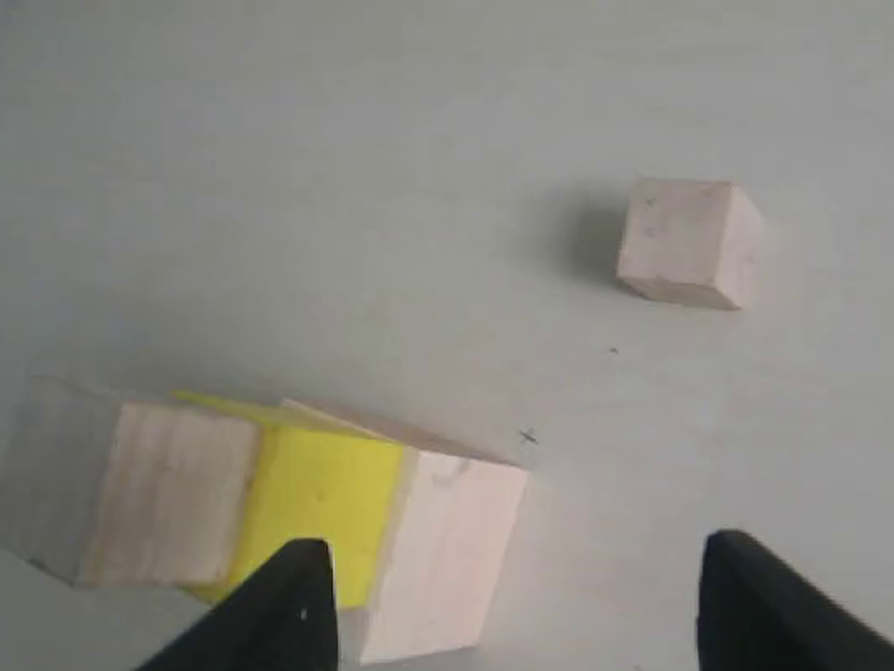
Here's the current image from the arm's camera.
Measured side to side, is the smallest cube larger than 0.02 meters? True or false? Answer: True
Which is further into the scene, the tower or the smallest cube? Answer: The smallest cube
